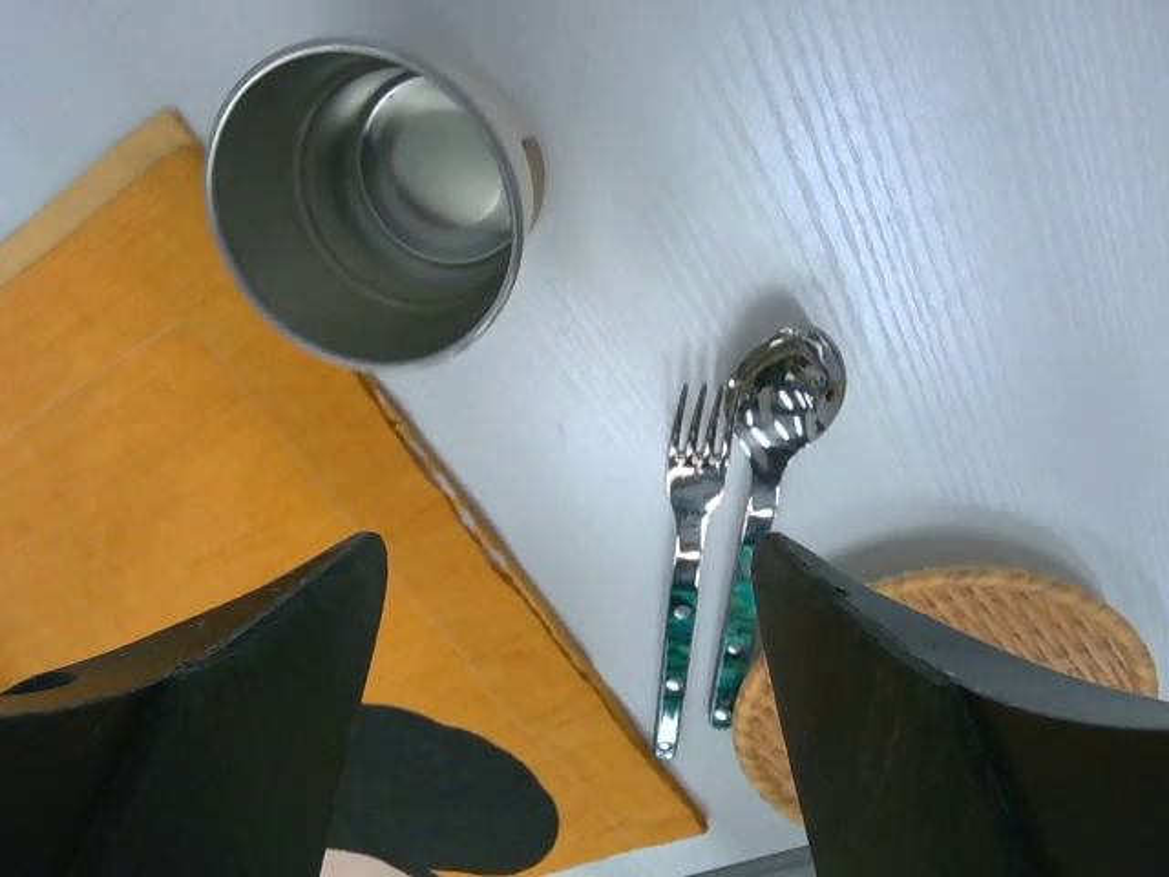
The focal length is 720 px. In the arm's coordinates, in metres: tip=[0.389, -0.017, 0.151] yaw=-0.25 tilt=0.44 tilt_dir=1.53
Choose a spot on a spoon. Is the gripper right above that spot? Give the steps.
Spoon: at (784, 412)
Where the gripper would land: (606, 347)
Offset right in the picture ≈ 0.065 m
Offset up in the picture ≈ -0.015 m
Picture right, in the arm's axes = (cos(yaw), sin(yaw)) = (cos(-0.25), sin(-0.25)) = (0.969, -0.247)
Picture up, in the arm's axes = (-sin(yaw), cos(yaw)) = (0.247, 0.969)
Move = offset right × picture right + offset up × picture up = 0.065 × (0.969, -0.247) + (-0.015) × (0.247, 0.969) = (0.059, -0.031) m
Goal = tip + move = (0.389, -0.017) + (0.059, -0.031) = (0.448, -0.048) m
Distance to move = √(0.059² + (-0.031)²) = 0.067 m
Lined up (within 0.02 m)? 0.067 ≥ 0.02, so no
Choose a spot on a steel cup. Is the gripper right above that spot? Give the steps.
Steel cup: at (375, 192)
Where the gripper would land: (606, 347)
Offset right in the picture ≈ -0.081 m
Offset up in the picture ≈ 0.055 m
Picture right, in the arm's axes = (cos(yaw), sin(yaw)) = (cos(-0.25), sin(-0.25)) = (0.969, -0.247)
Picture up, in the arm's axes = (-sin(yaw), cos(yaw)) = (0.247, 0.969)
Move = offset right × picture right + offset up × picture up = -0.081 × (0.969, -0.247) + 0.055 × (0.247, 0.969) = (-0.065, 0.073) m
Goal = tip + move = (0.389, -0.017) + (-0.065, 0.073) = (0.324, 0.056) m
Distance to move = √((-0.065)² + 0.073²) = 0.098 m
Lined up (within 0.02 m)? 0.098 ≥ 0.02, so no
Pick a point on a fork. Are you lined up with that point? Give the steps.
Fork: at (680, 550)
Where the gripper would land: (606, 347)
Offset right in the picture ≈ 0.033 m
Offset up in the picture ≈ -0.090 m
Picture right, in the arm's axes = (cos(yaw), sin(yaw)) = (cos(-0.25), sin(-0.25)) = (0.969, -0.247)
Picture up, in the arm's axes = (-sin(yaw), cos(yaw)) = (0.247, 0.969)
Move = offset right × picture right + offset up × picture up = 0.033 × (0.969, -0.247) + (-0.090) × (0.247, 0.969) = (0.010, -0.095) m
Goal = tip + move = (0.389, -0.017) + (0.010, -0.095) = (0.399, -0.112) m
Distance to move = √(0.010² + (-0.095)²) = 0.096 m
Lined up (within 0.02 m)? 0.096 ≥ 0.02, so no
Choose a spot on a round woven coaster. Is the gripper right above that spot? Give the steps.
Round woven coaster: at (1034, 618)
Where the gripper would land: (606, 347)
Offset right in the picture ≈ 0.180 m
Offset up in the picture ≈ -0.106 m
Picture right, in the arm's axes = (cos(yaw), sin(yaw)) = (cos(-0.25), sin(-0.25)) = (0.969, -0.247)
Picture up, in the arm's axes = (-sin(yaw), cos(yaw)) = (0.247, 0.969)
Move = offset right × picture right + offset up × picture up = 0.180 × (0.969, -0.247) + (-0.106) × (0.247, 0.969) = (0.148, -0.147) m
Goal = tip + move = (0.389, -0.017) + (0.148, -0.147) = (0.537, -0.164) m
Distance to move = √(0.148² + (-0.147)²) = 0.209 m
Lined up (within 0.02 m)? 0.209 ≥ 0.02, so no
